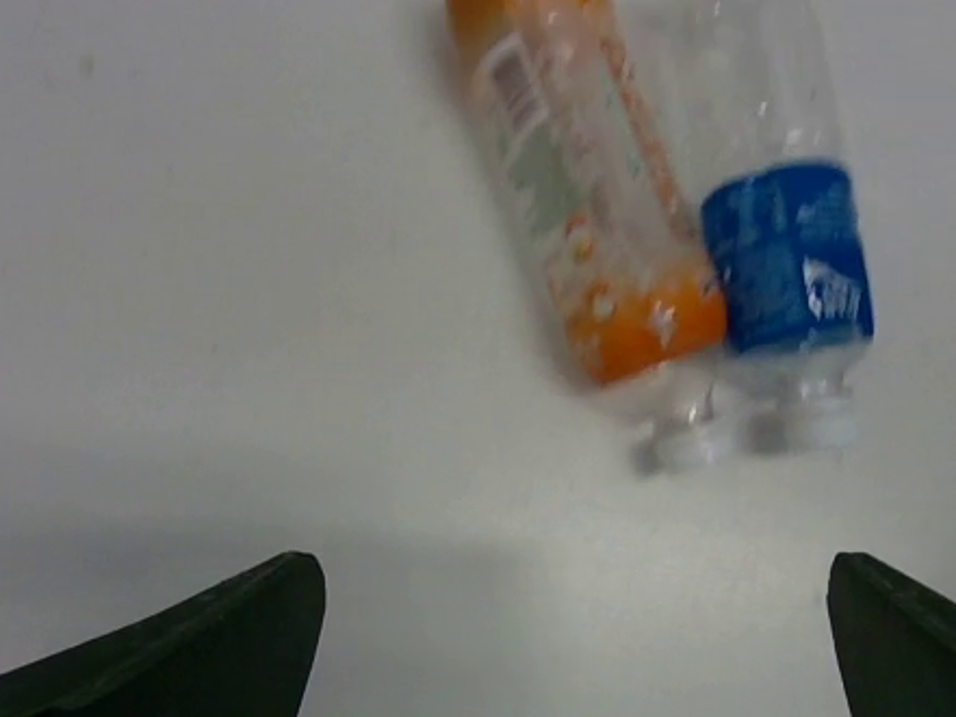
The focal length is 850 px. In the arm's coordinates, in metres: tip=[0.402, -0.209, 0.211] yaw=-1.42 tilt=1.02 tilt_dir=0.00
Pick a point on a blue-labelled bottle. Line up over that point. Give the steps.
Blue-labelled bottle: pixel (738, 63)
Going straight down, the gripper lands at: (481, 574)
Offset right in the image ≈ 0.107 m
Offset up in the image ≈ 0.221 m
Image right, in the arm's axes = (cos(yaw), sin(yaw)) = (cos(-1.42), sin(-1.42)) = (0.150, -0.989)
Image up, in the arm's axes = (-sin(yaw), cos(yaw)) = (0.989, 0.150)
Move = offset right × image right + offset up × image up = 0.107 × (0.150, -0.989) + 0.221 × (0.989, 0.150) = (0.235, -0.073) m
New position = tip + move = (0.402, -0.209) + (0.235, -0.073) = (0.637, -0.282) m
Length of the move = √(0.235² + (-0.073)²) = 0.246 m
Lined up to begin with (within 0.02 m)? 0.246 ≥ 0.02, so no
